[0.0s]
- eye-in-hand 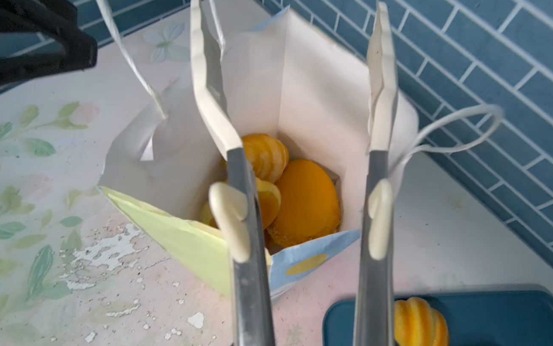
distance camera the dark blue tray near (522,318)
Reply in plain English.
Approximately 391mm.
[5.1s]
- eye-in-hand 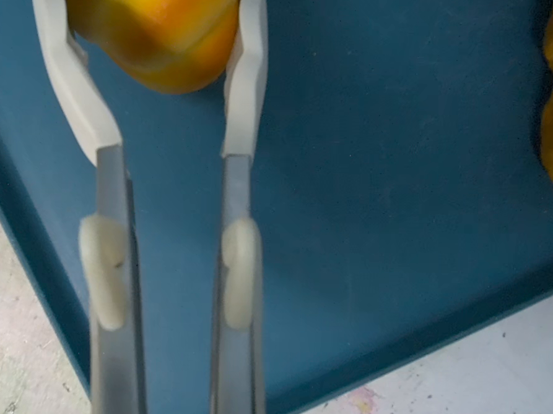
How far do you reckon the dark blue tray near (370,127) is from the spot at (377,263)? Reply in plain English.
Around 54mm, point to point.
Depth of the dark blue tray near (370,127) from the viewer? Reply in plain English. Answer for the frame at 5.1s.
Looks like 186mm.
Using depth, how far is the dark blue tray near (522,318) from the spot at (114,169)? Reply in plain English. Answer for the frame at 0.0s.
About 559mm.
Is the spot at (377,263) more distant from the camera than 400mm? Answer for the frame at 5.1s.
no
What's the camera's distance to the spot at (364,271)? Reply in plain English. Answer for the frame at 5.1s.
The camera is 195mm from the spot at (364,271).
